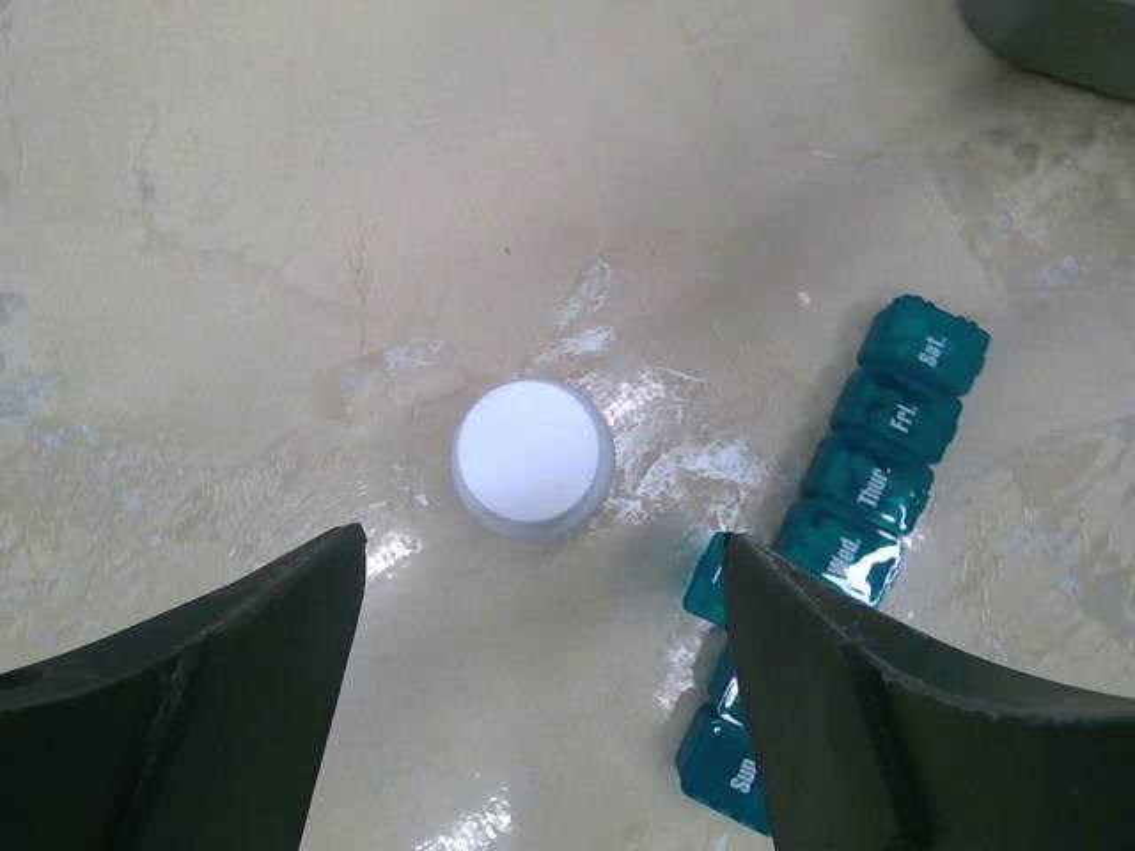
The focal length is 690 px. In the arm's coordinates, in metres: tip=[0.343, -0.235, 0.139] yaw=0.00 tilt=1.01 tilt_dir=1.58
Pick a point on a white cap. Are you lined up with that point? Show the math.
White cap: at (534, 447)
Where the gripper would land if lowered vertically: (557, 547)
Error right in the picture ≈ -0.004 m
Error up in the picture ≈ 0.026 m
Picture right, in the arm's axes = (cos(yaw), sin(yaw)) = (cos(0.00), sin(0.00)) = (1.000, 0.000)
Picture up, in the arm's axes = (-sin(yaw), cos(yaw)) = (0.000, 1.000)
Move = error right × picture right + error up × picture up = -0.004 × (1.000, 0.000) + 0.026 × (0.000, 1.000) = (-0.004, 0.026) m
Target = tip + move = (0.343, -0.235) + (-0.004, 0.026) = (0.339, -0.209) m
Distance to move = √((-0.004)² + 0.026²) = 0.026 m
Lined up (within 0.02 m)? 0.026 ≥ 0.02, so no
